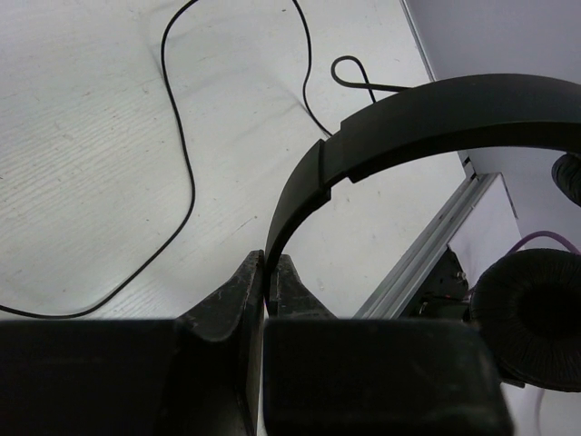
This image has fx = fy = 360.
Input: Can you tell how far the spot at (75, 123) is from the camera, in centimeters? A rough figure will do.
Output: about 24 cm
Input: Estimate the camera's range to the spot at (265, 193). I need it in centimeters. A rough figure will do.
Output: about 32 cm
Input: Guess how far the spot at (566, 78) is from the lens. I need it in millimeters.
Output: about 442 mm
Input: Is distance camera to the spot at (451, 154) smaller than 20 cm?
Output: no
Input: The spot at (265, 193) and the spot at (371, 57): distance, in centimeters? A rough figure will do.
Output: about 22 cm
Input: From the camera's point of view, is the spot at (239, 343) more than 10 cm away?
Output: no
